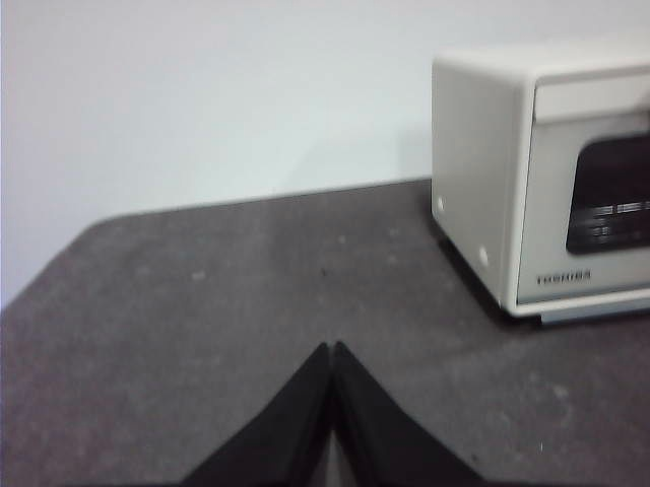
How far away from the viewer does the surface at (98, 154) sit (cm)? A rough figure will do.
70 centimeters
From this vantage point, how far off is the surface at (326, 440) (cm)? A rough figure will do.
11 centimeters
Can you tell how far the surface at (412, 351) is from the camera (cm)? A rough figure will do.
37 centimeters
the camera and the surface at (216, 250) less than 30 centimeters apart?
nope
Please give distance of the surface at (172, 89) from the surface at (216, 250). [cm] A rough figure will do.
26 centimeters
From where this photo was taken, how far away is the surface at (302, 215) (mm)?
659 millimeters
